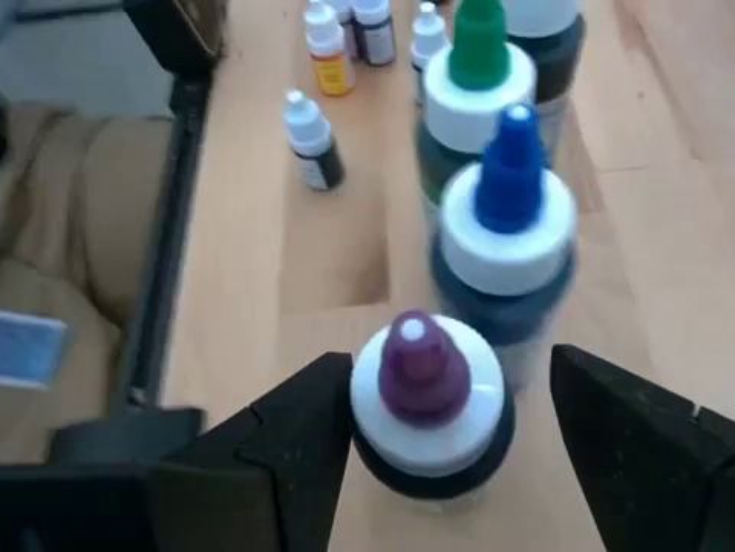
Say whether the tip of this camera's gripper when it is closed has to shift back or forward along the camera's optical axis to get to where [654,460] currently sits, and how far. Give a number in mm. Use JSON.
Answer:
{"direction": "back", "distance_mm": 41}

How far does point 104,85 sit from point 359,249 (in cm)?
168.3

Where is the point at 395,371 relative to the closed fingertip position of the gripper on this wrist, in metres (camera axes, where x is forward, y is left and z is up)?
(-0.027, 0.015, 0.004)

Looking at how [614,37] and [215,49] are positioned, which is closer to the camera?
[614,37]

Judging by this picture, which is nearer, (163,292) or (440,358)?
(440,358)

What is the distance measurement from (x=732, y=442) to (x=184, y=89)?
0.960 feet

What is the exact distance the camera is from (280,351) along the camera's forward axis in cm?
19.9

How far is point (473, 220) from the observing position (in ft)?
0.33

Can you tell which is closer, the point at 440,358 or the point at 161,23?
the point at 440,358

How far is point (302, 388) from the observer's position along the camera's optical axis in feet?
0.28

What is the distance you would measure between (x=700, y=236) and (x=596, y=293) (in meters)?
0.05

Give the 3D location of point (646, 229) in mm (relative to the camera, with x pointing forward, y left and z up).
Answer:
(197, -115, 19)

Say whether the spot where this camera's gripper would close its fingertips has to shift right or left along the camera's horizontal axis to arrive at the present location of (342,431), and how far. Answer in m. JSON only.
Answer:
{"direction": "left", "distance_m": 0.024}

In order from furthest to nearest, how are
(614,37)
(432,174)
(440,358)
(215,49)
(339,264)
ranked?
(215,49)
(614,37)
(339,264)
(432,174)
(440,358)

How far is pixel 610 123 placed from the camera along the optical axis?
0.736 ft

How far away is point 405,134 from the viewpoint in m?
0.24

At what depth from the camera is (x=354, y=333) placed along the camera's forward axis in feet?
0.65

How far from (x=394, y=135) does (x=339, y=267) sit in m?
0.07

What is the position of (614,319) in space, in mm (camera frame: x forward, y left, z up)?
(182, -94, -17)

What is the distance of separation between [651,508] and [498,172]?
59 millimetres

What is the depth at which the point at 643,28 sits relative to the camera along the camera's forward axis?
0.821 feet

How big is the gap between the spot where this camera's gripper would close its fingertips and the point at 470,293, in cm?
1.6

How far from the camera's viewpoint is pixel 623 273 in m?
0.19

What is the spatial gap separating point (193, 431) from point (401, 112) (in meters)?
0.17

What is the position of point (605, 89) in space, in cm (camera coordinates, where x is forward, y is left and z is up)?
(23.5, -11.7, 9.1)

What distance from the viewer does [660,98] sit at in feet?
0.74

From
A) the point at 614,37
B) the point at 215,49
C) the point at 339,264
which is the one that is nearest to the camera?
the point at 339,264
